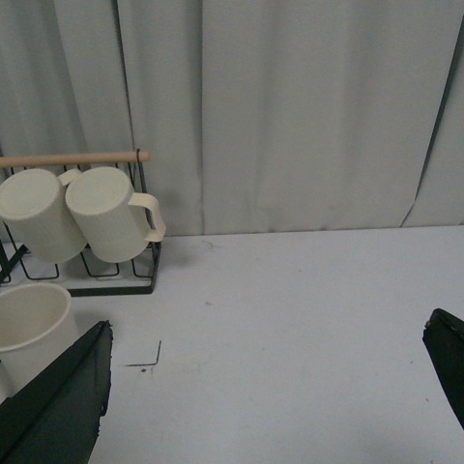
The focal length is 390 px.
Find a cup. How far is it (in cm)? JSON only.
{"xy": [106, 208], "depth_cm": 41.7}
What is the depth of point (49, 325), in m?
0.413
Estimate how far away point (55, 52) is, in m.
0.477
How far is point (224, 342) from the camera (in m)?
0.445
